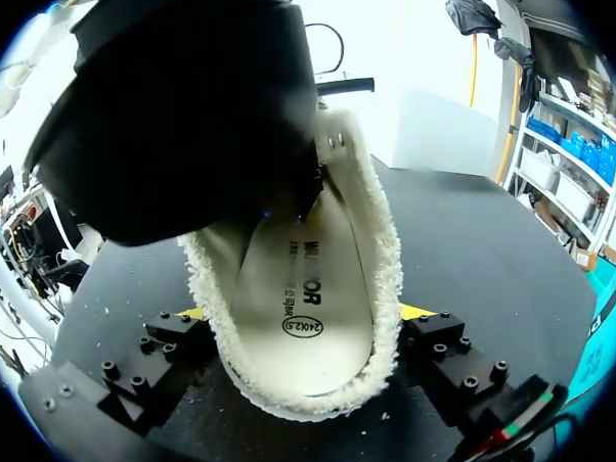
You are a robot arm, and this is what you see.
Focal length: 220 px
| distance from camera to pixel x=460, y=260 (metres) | 0.157 |
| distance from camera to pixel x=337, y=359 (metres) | 0.077 |
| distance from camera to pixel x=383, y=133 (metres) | 0.324 |
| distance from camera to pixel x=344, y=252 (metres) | 0.126 |
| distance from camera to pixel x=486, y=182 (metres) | 0.335 |
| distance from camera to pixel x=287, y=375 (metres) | 0.071 |
